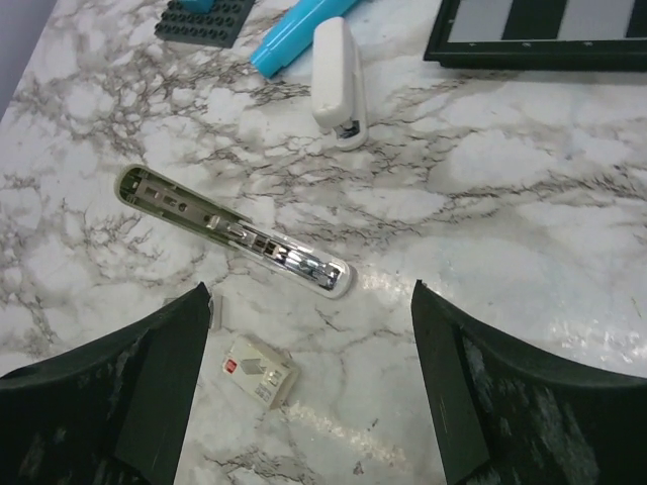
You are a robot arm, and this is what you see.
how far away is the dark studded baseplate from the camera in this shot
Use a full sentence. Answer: The dark studded baseplate has a depth from the camera of 42.4 cm.
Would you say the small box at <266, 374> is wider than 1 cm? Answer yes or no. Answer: Yes.
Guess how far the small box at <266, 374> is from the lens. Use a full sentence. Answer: The depth of the small box at <266, 374> is 28.4 cm.
